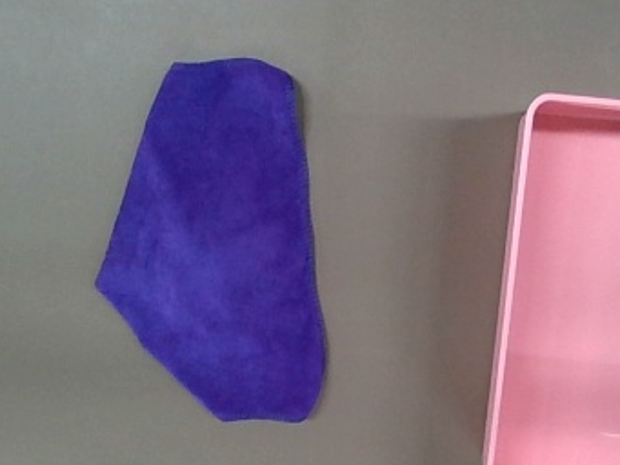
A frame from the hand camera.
Prompt: depth of the spot at <184, 346>
Use cm. Leave out the unit.
Response: 59.8

Prompt: What's the camera depth reading for the spot at <199, 28> (cm)? Leave out the unit.
Response: 56.0

Prompt: How far into the scene is the spot at <148, 260>, counting from the camera (cm)? Leave out the unit.
Response: 58.9

Prompt: How far away from the viewer does the spot at <388, 260> sit (cm)? Leave out the unit.
Response: 56.6

Prompt: Work out how far the spot at <199, 28> is from the spot at <388, 260>. Use cm. Leave out the unit.
Response: 22.6

Prompt: distance from the spot at <408, 398> to the spot at <184, 346> (cm)? Leave out the unit.
Response: 19.1

Prompt: Tell me if the spot at <408, 398> is nearer to the camera than 25 centimeters. Reply YES or NO.
Response: NO

